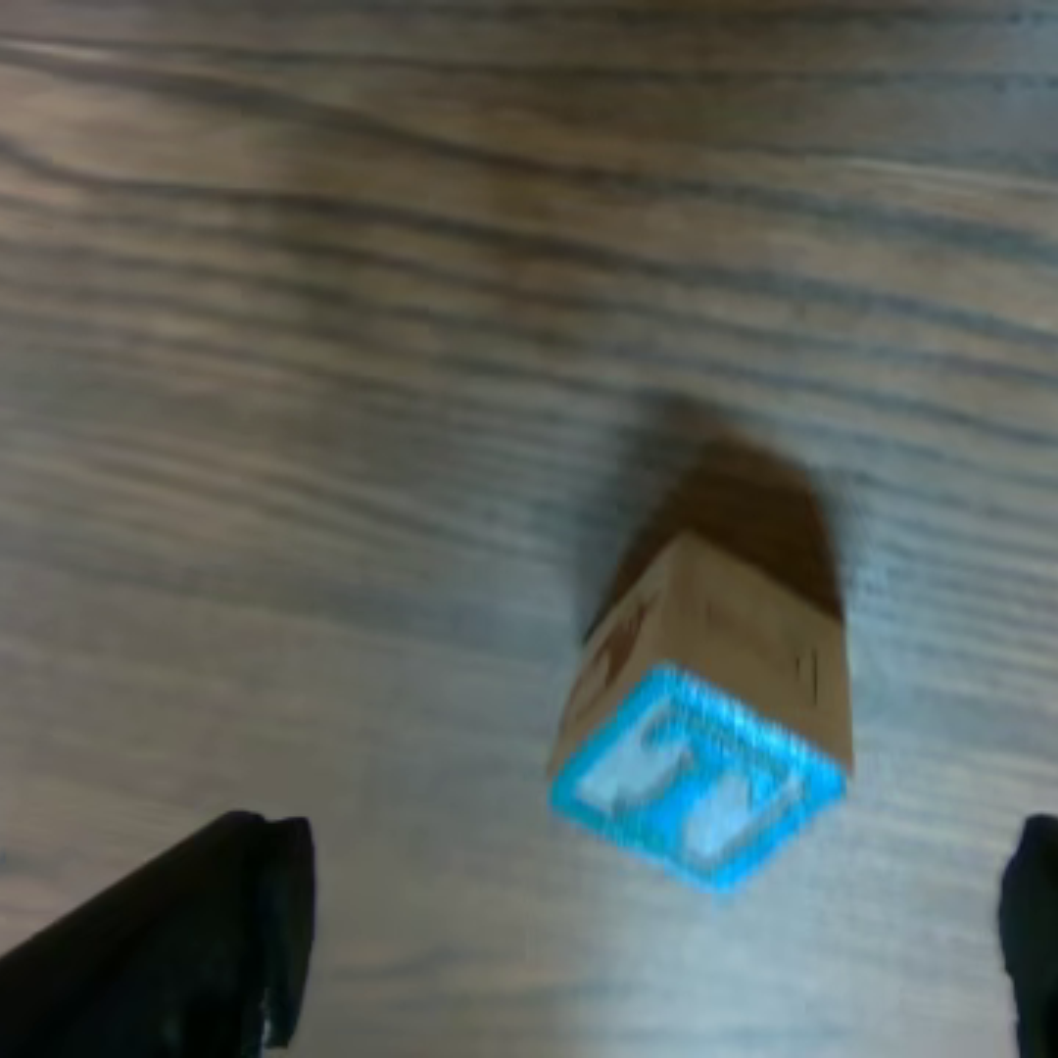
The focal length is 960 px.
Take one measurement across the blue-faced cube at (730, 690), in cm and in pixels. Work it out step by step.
Real span ≈ 4.1 cm
Opposite edges: (640, 853), (787, 589)
Apparent span = sqrt((787 - 640)^2 + (853 - 589)^2) = 302 px
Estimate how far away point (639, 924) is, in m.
0.185
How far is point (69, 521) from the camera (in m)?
0.155
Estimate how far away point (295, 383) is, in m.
0.134
